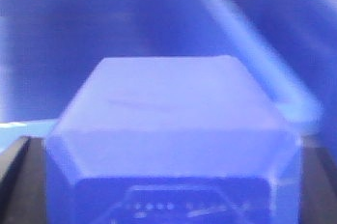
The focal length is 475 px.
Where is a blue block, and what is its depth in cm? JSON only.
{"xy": [170, 133], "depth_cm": 8.3}
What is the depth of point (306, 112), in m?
0.323
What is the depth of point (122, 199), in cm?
7.4
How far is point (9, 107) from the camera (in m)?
0.556
